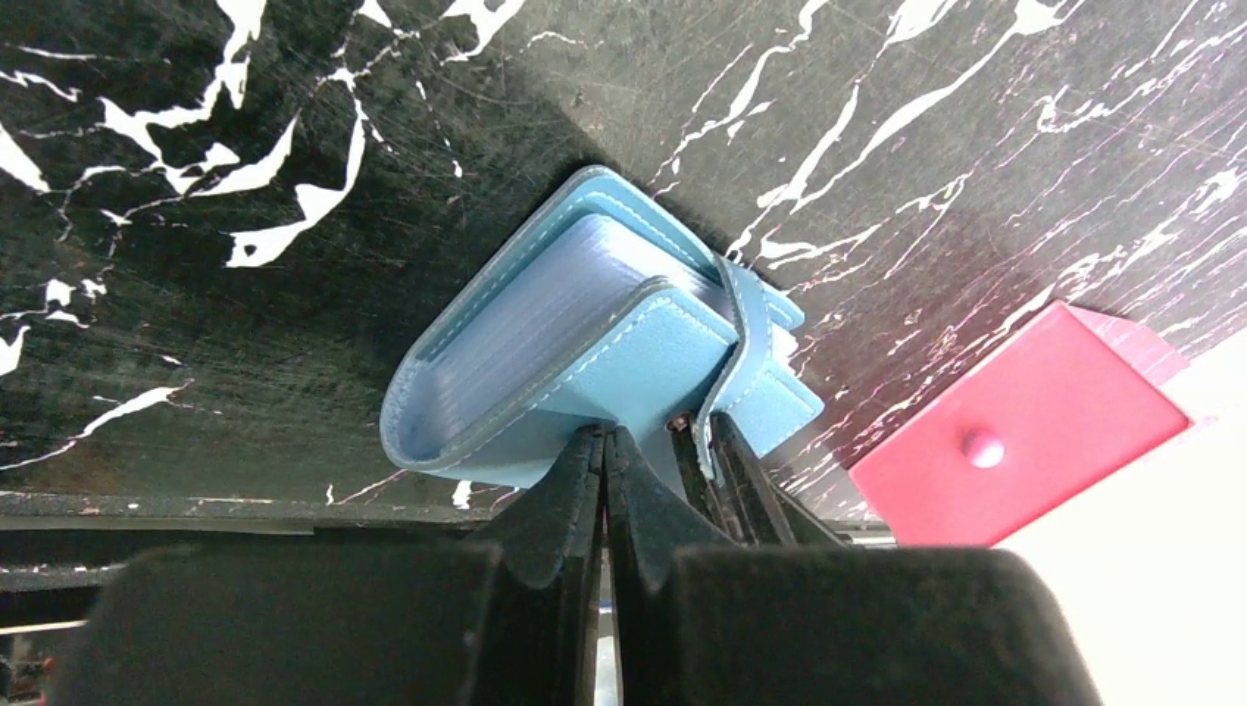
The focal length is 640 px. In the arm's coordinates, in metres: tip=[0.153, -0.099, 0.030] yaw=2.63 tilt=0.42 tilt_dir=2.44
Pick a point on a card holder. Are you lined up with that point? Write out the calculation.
Card holder: at (660, 364)
Spot straight below the gripper: (561, 350)
Offset right in the picture ≈ 0.014 m
Offset up in the picture ≈ 0.023 m, ignoring height (the point only appears below the landing spot because of the viewpoint)
Picture right, in the arm's axes = (cos(yaw), sin(yaw)) = (cos(2.63), sin(2.63)) = (-0.872, 0.490)
Picture up, in the arm's axes = (-sin(yaw), cos(yaw)) = (-0.490, -0.872)
Move = offset right × picture right + offset up × picture up = 0.014 × (-0.872, 0.490) + 0.023 × (-0.490, -0.872) = (-0.023, -0.013) m
New position = tip + move = (0.153, -0.099) + (-0.023, -0.013) = (0.130, -0.112) m
Length of the move = √((-0.023)² + (-0.013)²) = 0.026 m
Lined up (within 0.02 m)? 0.026 ≥ 0.02, so no
